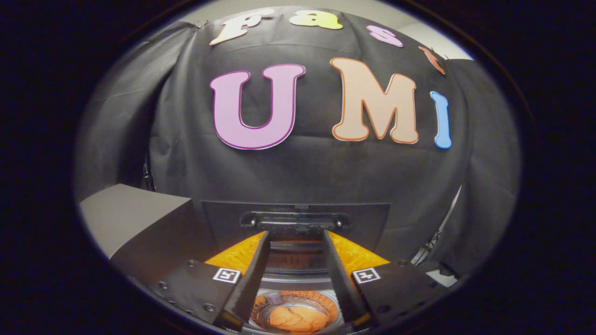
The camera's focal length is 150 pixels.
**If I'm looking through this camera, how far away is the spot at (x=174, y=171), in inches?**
About 16.6 in.

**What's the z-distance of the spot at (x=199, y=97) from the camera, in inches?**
14.3 in from the camera.

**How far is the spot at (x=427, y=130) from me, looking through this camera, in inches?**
Its depth is about 15.5 in.

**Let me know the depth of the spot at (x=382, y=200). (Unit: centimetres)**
About 46.9 cm.

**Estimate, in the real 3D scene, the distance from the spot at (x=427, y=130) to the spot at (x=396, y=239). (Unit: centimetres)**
Close to 54.0 cm.

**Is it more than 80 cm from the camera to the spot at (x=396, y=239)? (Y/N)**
N

